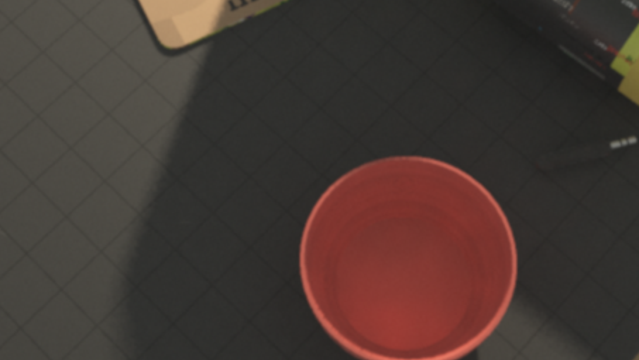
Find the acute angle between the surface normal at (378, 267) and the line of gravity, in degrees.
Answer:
0 degrees
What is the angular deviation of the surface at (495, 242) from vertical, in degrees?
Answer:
14 degrees
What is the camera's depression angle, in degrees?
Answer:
71 degrees
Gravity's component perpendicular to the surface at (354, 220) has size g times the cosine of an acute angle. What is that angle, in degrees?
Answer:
57 degrees
